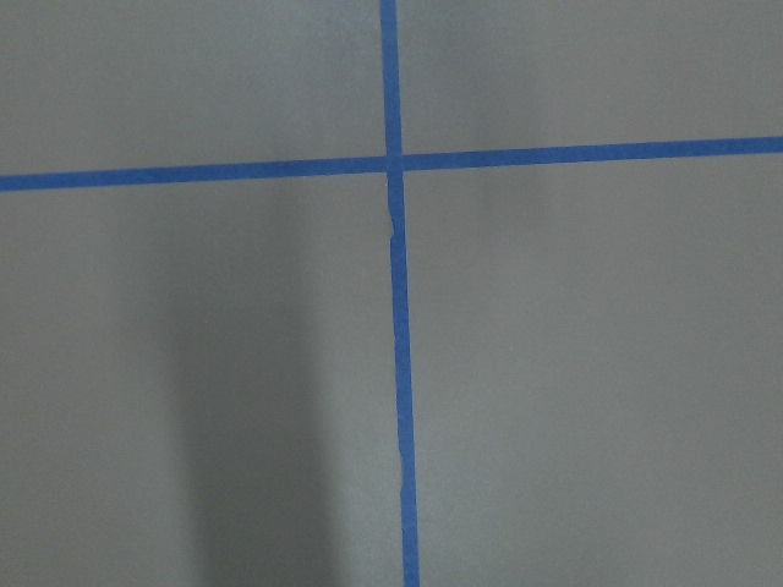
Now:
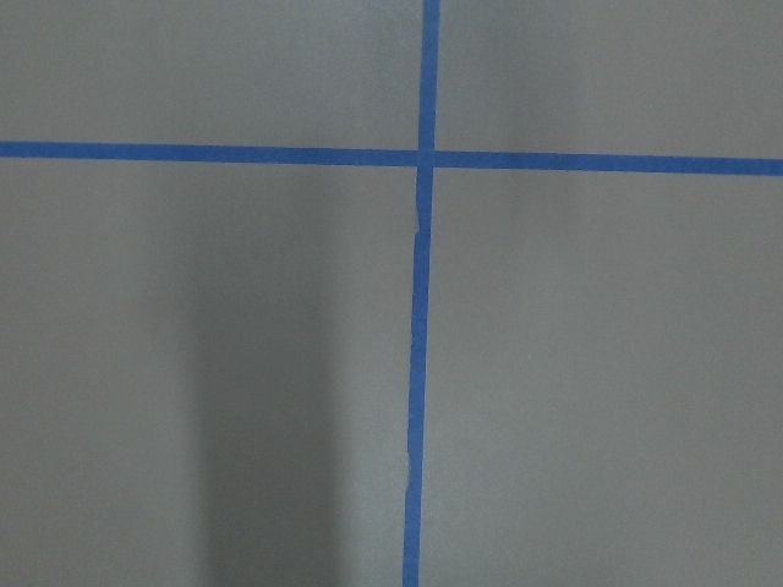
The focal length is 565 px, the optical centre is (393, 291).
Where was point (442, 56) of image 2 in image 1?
[402, 63]
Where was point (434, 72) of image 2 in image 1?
[396, 79]
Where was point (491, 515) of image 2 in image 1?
[486, 507]
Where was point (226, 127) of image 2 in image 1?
[197, 147]
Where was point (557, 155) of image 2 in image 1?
[521, 151]
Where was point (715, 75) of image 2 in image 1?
[667, 62]
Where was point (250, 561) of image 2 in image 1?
[252, 573]
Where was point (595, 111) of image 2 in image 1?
[555, 106]
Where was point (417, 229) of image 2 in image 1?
[392, 233]
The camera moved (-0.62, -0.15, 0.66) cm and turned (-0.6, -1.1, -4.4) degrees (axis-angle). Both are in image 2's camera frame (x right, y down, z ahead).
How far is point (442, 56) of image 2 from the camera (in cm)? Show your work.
Same point in image 1: (402, 63)
Lens distortion: small
Corrected for the turn = (402, 63) rotated by (0.6, 1.1, 4.4) degrees = (431, 58)
Shift in x = 431 - 442 = -11 px
Pixels from centre = 431 - 393 = 38 px
Depth = (focal length * move right - pixels from centre * move ahead) / shift = (565 * (-0.62) - 38 * 0.66) / (-11) = (-350.3 - 25.08) / (-11) = -375.38 / (-11) = 34.1 cm
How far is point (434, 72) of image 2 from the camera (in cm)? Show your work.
Same point in image 1: (396, 79)
Lens distortion: small
Corrected for the turn = (396, 79) rotated by (0.6, 1.1, 4.4) degrees = (423, 73)
Shift in x = 423 - 434 = -11 px
Pixels from centre = 423 - 393 = 30 px
Depth = (focal length * move right - pixels from centre * move ahead) / shift = (565 * (-0.62) - 30 * 0.66) / (-11) = (-350.3 - 19.8) / (-11) = -370.1 / (-11) = 33.6 cm
